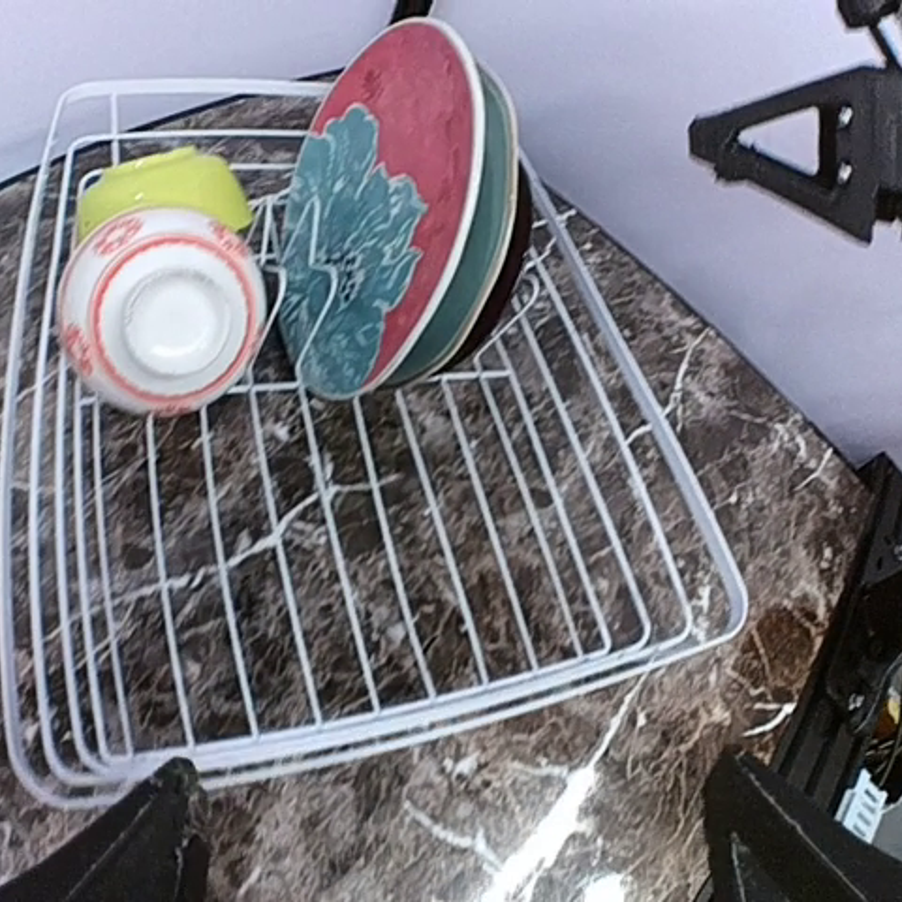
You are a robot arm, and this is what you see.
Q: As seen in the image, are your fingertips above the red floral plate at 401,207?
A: no
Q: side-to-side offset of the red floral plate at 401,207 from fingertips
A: 0.026 metres left
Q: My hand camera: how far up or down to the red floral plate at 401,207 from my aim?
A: 0.074 metres up
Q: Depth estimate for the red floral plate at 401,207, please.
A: 0.320 metres
